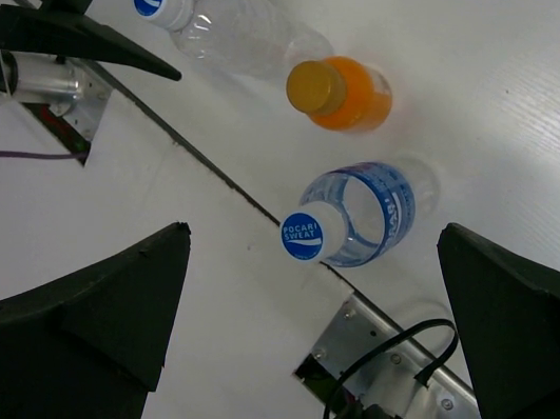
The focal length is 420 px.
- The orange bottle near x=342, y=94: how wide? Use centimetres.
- 6.0 cm
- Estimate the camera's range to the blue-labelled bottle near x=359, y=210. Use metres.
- 0.239 m
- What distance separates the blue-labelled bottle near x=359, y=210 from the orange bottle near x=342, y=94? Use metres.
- 0.109 m
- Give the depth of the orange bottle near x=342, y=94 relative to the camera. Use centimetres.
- 31.2 cm
